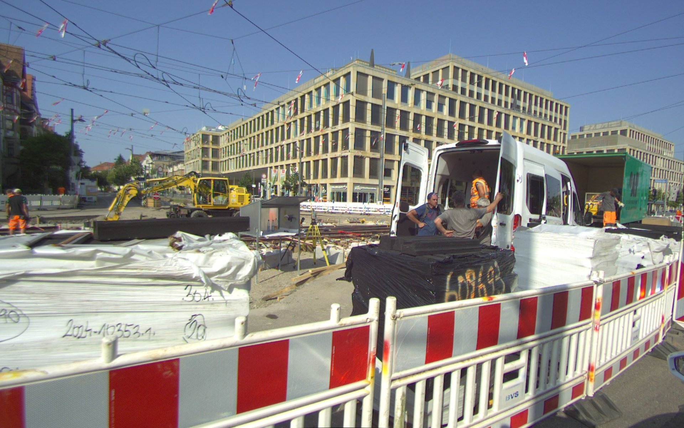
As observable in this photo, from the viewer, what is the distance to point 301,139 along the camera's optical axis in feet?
197

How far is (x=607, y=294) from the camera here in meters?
2.99

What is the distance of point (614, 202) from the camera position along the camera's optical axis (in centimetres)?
1274

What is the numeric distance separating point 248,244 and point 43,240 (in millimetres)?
6190

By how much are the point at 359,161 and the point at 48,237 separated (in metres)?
41.5

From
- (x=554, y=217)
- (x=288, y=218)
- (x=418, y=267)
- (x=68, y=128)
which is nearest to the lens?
(x=418, y=267)

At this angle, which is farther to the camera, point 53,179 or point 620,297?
point 53,179

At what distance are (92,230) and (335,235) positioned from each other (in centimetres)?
991

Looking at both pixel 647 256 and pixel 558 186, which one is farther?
pixel 558 186

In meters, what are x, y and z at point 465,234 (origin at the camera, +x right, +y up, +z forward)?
(1.80, -0.26, 5.23)

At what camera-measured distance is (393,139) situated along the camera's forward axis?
53.3 meters

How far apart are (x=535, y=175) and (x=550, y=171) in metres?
0.49

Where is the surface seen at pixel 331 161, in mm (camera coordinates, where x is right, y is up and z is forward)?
(-1970, 8078, 52992)

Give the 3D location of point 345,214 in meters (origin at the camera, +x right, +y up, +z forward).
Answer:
(0.03, 0.17, 34.33)

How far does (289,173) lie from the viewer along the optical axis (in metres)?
51.0

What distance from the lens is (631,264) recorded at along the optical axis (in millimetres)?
4861

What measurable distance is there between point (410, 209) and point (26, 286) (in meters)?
7.07

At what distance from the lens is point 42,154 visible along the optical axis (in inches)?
1880

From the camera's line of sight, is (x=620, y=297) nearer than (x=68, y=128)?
Yes

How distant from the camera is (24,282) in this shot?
21.1 feet

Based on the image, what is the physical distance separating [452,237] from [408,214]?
1.56 meters

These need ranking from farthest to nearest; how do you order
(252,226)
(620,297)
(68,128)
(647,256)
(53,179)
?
(68,128), (53,179), (252,226), (647,256), (620,297)

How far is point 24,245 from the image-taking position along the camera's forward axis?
10.4 m
